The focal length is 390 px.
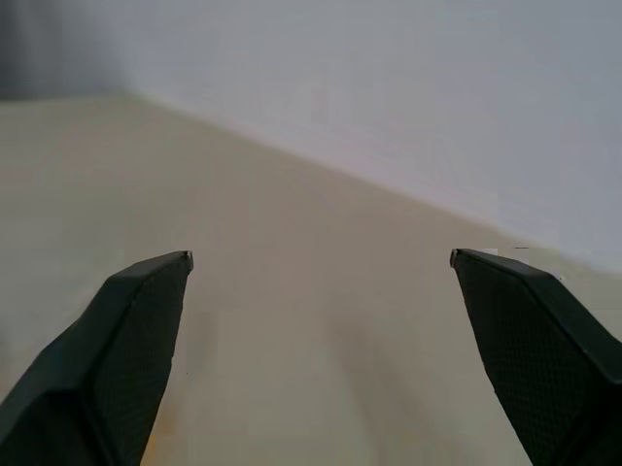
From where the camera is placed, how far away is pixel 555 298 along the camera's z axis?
0.069m

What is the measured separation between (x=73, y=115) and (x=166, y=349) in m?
0.898

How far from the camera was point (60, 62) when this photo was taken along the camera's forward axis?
0.883 metres

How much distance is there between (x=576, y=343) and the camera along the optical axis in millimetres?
60

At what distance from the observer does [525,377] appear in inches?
2.82

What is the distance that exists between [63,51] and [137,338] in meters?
1.056

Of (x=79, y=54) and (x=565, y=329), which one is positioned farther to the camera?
(x=79, y=54)

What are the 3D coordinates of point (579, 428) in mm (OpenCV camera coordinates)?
(43, 31, 60)

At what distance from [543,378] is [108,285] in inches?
3.22

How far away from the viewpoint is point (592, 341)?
61 mm

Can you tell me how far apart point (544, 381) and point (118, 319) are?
0.074 metres

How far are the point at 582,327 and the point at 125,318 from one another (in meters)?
0.076

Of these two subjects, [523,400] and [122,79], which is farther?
[122,79]

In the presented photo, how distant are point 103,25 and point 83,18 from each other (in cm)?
5.3

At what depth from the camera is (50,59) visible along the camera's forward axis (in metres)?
0.891

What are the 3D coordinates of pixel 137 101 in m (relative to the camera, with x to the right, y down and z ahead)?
(-0.382, -0.299, 0.865)

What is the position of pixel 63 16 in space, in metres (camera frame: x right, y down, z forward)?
(-0.540, -0.484, 0.845)

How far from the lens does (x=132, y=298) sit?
0.068 m

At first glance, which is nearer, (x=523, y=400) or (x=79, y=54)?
(x=523, y=400)

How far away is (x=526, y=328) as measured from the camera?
7.1 centimetres

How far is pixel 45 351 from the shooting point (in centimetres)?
6.0
